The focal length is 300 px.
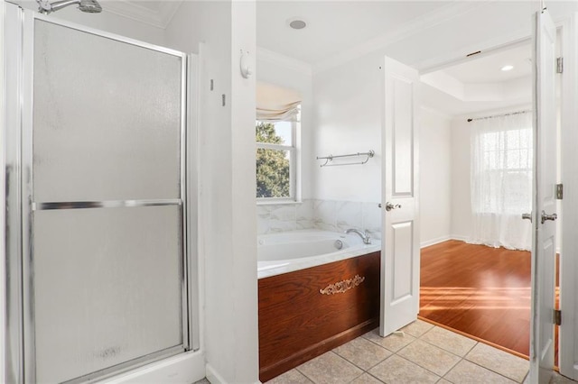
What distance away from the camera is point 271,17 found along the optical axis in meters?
2.50

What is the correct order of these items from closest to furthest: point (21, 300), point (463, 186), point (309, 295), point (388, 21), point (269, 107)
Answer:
point (21, 300) → point (309, 295) → point (388, 21) → point (269, 107) → point (463, 186)

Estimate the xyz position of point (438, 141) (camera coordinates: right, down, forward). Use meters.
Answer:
(2.73, -0.92, 5.46)

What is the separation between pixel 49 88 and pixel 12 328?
108cm

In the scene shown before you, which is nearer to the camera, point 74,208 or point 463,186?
point 74,208

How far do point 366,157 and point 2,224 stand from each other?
2.68m

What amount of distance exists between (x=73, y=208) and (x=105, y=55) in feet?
2.57

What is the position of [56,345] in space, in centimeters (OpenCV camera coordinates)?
(-110, 73, 142)

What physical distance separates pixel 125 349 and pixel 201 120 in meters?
1.34

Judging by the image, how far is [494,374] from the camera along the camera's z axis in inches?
71.3

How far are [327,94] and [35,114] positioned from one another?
2.71m

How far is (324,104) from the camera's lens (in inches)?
136

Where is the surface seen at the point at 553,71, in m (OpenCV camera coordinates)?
(1.52, -0.69, 1.72)

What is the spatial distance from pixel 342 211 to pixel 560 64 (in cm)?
204

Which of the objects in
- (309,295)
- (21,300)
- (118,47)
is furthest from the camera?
(309,295)

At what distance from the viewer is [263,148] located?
3.32 metres

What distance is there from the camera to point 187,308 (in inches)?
70.1

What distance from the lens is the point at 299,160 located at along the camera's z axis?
351cm

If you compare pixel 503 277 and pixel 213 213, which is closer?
pixel 213 213

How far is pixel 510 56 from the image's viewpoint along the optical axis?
11.7ft

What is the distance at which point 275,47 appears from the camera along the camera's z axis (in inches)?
119

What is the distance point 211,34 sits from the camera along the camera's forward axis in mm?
1713

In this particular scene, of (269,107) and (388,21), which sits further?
(269,107)
